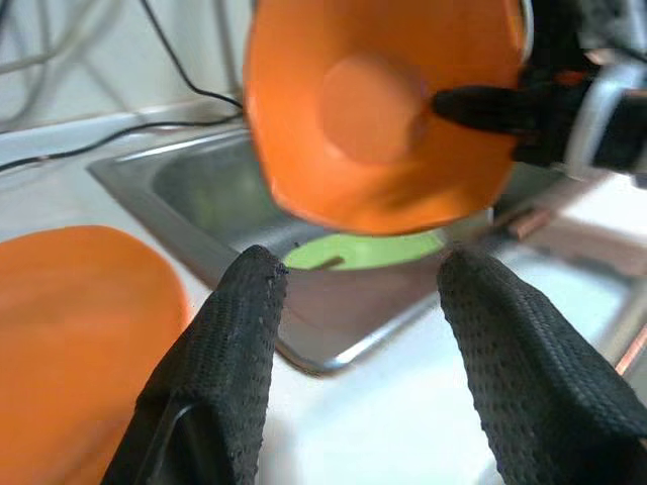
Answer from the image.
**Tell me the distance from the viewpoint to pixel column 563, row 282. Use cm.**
Approximately 24.4 centimeters.

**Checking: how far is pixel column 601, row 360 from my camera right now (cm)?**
I'd say 6.2 centimeters.

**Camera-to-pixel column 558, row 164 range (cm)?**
The camera is 23.0 centimeters from pixel column 558, row 164.

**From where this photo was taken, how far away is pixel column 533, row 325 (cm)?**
I'd estimate 6.7 centimeters.

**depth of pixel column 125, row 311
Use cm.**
Roughly 22.3 centimeters from the viewpoint.

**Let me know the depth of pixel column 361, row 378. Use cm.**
Pixel column 361, row 378 sits about 18.7 centimeters away.

